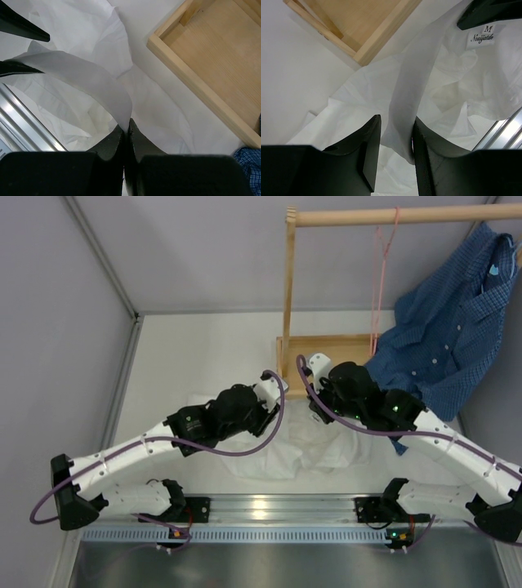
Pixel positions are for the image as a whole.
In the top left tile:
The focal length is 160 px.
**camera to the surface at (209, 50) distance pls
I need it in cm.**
About 36.9 centimetres.

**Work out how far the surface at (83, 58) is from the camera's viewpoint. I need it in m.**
About 0.371 metres.

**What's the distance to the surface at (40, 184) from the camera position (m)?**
About 0.030 metres.

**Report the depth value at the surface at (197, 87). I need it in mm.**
About 328 millimetres.

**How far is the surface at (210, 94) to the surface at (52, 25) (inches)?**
About 15.2 inches.

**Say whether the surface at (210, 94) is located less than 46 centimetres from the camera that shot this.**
Yep.

